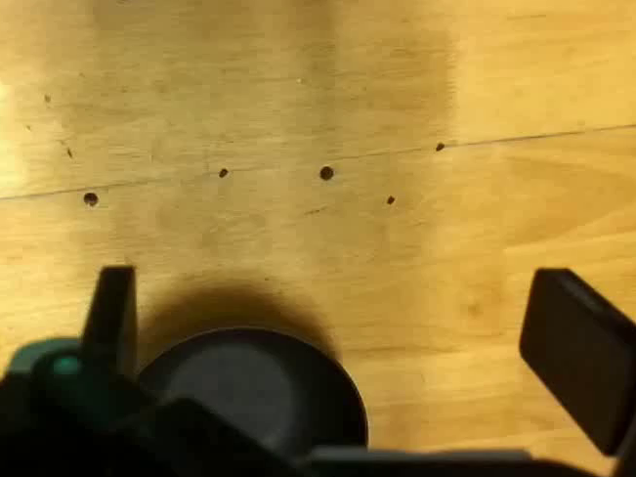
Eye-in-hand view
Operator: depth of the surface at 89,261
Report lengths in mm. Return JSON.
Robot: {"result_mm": 486}
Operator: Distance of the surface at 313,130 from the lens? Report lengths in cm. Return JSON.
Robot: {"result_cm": 49.6}
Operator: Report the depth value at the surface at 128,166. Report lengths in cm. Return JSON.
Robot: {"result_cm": 47.7}
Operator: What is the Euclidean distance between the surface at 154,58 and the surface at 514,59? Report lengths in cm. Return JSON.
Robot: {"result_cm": 24.1}
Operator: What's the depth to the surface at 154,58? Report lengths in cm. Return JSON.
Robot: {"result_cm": 46.5}
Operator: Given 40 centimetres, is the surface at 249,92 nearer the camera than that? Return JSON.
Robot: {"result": false}
